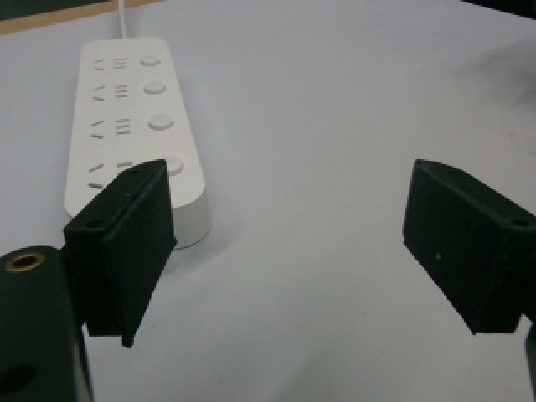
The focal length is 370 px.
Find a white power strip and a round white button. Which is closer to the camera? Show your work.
White power strip: pixel (129, 123), depth ≈ 21.8 cm
Round white button: pixel (149, 61), depth ≈ 27.1 cm
Depths: 21.8 < 27.1
Closer to the camera: white power strip
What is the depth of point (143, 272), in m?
0.088
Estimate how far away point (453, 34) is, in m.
0.447
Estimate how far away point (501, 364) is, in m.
0.160
